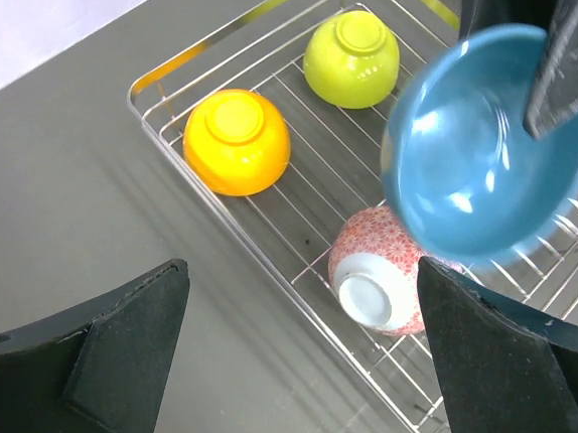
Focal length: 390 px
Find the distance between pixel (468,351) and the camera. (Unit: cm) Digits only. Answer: 10.1
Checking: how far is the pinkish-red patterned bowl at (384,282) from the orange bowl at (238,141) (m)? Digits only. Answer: 0.178
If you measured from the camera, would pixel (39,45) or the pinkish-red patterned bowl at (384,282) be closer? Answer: pinkish-red patterned bowl at (384,282)
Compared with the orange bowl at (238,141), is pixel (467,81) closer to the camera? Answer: Yes
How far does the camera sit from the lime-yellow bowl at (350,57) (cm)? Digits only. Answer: 41.1
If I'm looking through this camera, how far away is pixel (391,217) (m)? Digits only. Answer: 0.311
